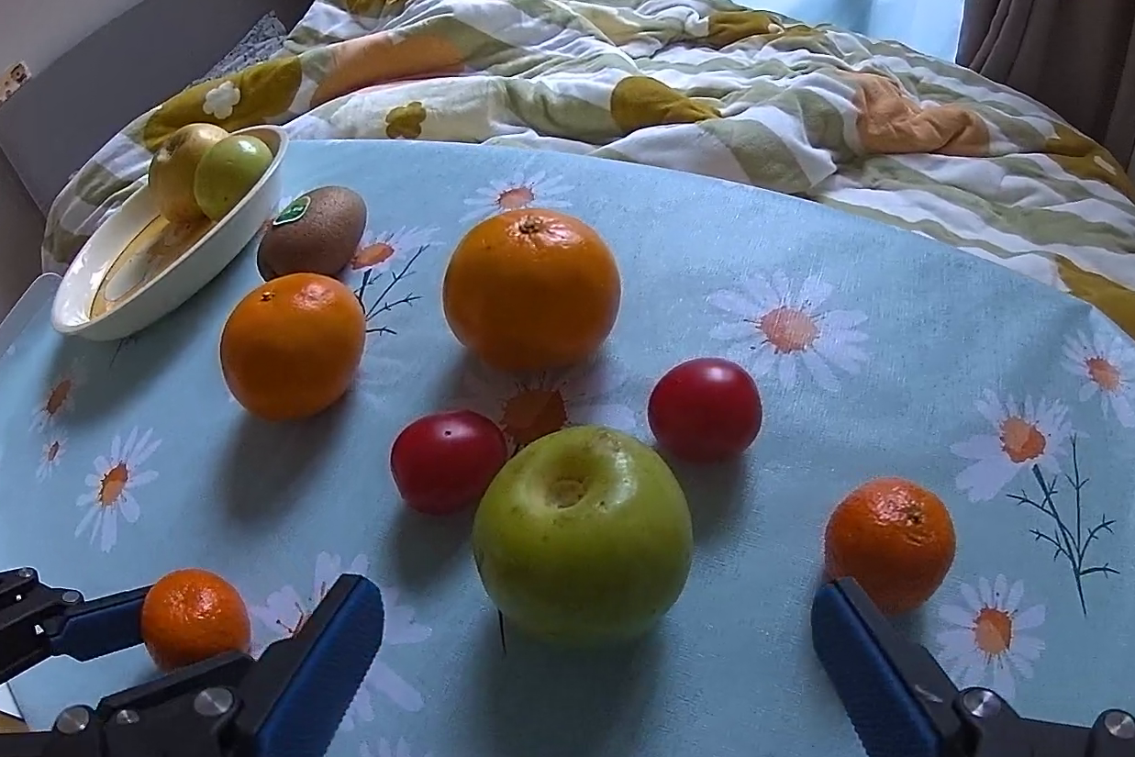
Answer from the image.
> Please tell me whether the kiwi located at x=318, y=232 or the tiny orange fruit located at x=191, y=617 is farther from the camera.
kiwi
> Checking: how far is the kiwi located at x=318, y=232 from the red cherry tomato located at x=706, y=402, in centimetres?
18.5
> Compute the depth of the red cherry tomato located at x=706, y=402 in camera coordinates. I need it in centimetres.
15.4
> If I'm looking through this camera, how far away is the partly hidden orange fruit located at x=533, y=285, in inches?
6.3
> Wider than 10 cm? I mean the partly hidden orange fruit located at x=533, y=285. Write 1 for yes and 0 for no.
0
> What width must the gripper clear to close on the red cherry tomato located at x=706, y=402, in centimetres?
3.3
